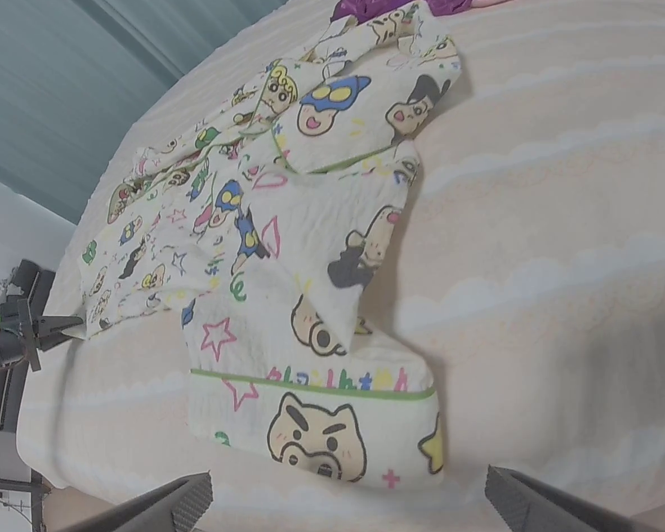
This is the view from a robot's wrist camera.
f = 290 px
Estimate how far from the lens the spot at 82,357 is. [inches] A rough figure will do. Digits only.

12

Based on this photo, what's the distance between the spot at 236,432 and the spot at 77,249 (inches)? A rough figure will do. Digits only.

32

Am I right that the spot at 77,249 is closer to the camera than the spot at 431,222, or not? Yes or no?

No

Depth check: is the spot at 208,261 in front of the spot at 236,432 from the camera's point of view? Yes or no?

No

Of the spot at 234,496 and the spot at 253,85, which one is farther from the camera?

spot at 253,85

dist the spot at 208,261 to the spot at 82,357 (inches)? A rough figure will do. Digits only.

11

